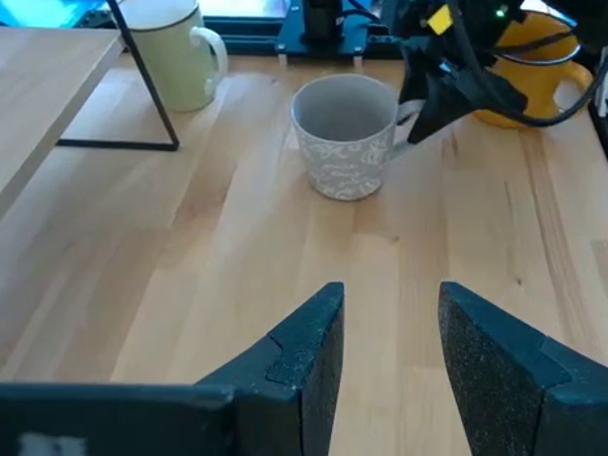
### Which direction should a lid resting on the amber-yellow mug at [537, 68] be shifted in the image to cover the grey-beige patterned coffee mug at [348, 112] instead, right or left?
left

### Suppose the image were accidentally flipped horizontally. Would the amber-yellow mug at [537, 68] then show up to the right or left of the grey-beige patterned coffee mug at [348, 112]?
left

